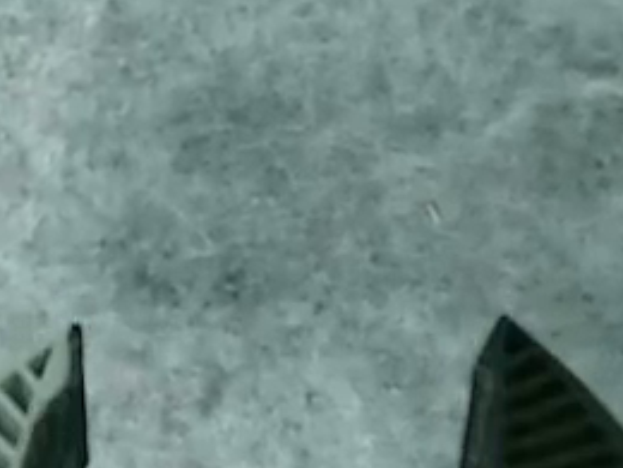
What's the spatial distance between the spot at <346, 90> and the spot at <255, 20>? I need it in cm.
Best guess: 1.4 cm.
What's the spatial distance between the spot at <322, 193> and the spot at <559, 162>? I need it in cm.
Best guess: 3.0 cm.
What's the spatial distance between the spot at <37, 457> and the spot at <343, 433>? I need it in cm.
Best guess: 5.2 cm.
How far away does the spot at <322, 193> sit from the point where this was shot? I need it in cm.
About 13.4 cm.
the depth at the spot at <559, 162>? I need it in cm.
The spot at <559, 162> sits about 13.8 cm away.
